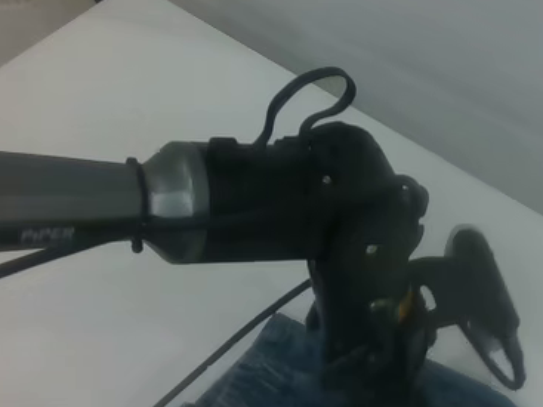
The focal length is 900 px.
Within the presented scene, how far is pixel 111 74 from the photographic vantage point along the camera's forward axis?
1030 mm

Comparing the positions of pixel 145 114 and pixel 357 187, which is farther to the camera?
pixel 145 114

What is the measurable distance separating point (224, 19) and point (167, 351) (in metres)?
0.522

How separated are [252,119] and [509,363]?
0.391 metres

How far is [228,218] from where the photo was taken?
470 mm

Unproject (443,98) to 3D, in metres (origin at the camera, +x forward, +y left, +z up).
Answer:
(0.940, -0.180, 0.111)

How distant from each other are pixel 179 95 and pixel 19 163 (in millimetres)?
576

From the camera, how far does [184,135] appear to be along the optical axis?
95.9 cm

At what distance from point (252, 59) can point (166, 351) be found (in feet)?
1.273

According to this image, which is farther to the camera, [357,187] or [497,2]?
[497,2]

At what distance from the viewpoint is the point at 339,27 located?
38.92 inches

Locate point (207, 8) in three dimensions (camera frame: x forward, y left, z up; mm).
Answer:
(1159, 79, 247)

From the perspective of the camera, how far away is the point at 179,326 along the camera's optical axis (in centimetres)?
78.8

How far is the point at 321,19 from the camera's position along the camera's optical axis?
3.290 feet

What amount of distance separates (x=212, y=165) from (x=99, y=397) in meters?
0.350

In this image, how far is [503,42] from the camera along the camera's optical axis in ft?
2.705

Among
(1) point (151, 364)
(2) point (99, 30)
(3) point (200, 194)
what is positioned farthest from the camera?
(2) point (99, 30)

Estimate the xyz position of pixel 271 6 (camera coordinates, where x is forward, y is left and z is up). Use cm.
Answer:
(105.7, -0.1, 22.8)

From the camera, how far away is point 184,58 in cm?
103.8

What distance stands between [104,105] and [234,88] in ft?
0.463

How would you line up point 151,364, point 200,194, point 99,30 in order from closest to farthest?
point 200,194 → point 151,364 → point 99,30

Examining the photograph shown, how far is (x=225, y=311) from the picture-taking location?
79.5cm
